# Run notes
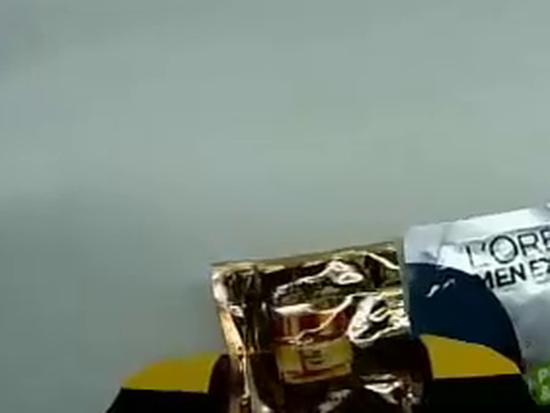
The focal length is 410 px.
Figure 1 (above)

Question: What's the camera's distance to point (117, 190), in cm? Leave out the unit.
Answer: 16.8

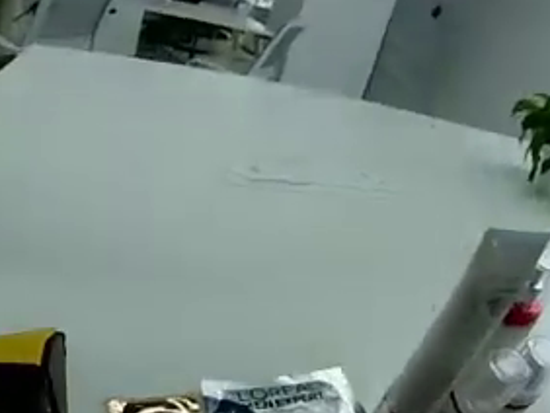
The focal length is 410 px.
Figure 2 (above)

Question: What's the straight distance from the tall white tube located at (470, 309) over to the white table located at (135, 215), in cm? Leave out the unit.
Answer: 35.6

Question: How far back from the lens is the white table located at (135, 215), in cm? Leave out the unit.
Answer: 44.3

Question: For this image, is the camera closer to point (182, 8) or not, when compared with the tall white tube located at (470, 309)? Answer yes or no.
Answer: No.

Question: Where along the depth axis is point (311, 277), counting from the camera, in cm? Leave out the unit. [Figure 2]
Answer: 43.3

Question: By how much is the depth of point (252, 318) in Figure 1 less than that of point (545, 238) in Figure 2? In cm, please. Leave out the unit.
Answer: 8.4

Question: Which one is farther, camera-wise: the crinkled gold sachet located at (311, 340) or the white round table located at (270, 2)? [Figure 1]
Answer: white round table

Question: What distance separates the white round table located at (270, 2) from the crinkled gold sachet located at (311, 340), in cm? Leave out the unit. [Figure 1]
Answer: 16.1

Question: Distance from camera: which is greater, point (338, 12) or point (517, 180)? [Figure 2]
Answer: point (338, 12)

